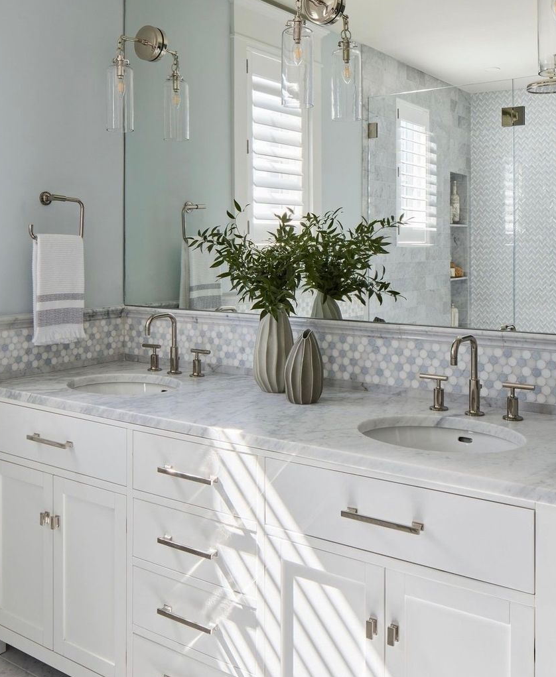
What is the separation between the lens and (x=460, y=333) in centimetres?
206

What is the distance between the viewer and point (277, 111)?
2.45 m

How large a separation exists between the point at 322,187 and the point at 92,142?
3.33ft

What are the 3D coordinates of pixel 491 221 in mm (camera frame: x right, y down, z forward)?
(583, -318, 1983)

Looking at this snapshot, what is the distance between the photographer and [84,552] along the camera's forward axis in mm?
2151

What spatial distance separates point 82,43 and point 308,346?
5.00ft

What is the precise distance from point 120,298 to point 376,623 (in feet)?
5.99

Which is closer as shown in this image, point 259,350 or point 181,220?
point 259,350

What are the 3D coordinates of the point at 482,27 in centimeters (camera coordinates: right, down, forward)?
(56, -85, 200)

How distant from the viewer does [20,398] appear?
7.52 ft

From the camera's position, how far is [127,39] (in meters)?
2.71

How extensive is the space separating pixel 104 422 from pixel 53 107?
1.26 metres

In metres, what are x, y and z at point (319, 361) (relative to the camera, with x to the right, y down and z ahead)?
(0.12, 0.06, 2.09)

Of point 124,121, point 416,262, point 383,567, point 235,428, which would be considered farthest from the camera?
point 124,121

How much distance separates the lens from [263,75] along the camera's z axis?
2481 millimetres

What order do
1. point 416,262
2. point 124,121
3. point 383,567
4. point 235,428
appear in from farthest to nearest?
1. point 124,121
2. point 416,262
3. point 235,428
4. point 383,567

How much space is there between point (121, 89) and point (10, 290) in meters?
0.79

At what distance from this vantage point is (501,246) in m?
1.98

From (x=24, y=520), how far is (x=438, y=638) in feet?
4.67

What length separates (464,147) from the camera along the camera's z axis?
2000mm

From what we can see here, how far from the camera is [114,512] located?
206 cm

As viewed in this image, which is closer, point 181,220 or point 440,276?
point 440,276

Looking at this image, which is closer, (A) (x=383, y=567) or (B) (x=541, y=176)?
(A) (x=383, y=567)
